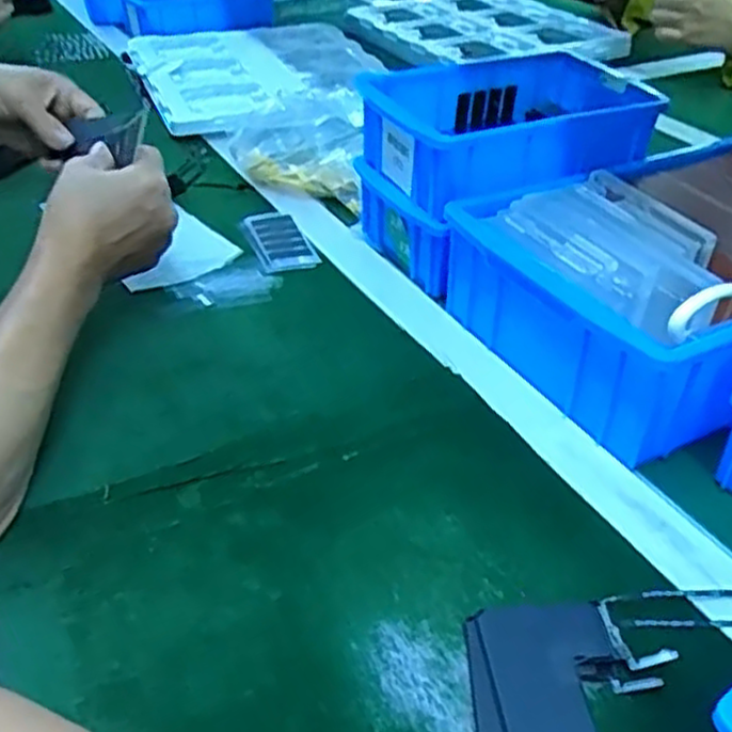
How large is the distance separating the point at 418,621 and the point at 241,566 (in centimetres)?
9.0

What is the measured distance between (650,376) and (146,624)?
0.275 meters

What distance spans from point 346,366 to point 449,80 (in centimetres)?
27.4

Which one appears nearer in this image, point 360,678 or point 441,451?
point 360,678

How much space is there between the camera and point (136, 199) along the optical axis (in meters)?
0.493

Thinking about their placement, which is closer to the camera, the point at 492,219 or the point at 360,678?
the point at 360,678

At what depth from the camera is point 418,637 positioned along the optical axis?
0.344 meters

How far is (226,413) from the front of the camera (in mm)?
468

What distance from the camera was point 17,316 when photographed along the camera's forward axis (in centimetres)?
42.3

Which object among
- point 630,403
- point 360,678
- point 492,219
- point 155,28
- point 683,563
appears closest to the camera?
point 360,678

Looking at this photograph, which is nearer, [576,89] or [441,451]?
[441,451]

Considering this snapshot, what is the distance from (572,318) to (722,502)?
137mm

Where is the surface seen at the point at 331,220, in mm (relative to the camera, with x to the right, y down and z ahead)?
(-31, -130, 708)

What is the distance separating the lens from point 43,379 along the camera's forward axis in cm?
42.9

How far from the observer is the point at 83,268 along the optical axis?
0.481m

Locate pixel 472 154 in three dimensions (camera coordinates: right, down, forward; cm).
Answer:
(7.1, -14.1, 53.1)

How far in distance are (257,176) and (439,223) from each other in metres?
0.276

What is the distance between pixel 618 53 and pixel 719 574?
3.098ft

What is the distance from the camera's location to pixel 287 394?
0.483m

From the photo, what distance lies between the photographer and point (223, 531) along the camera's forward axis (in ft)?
1.277

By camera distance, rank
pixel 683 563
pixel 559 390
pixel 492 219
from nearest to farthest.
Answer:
1. pixel 683 563
2. pixel 559 390
3. pixel 492 219

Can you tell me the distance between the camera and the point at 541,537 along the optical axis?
1.287 ft

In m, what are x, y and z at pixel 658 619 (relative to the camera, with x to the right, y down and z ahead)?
(0.135, 0.117, 0.350)
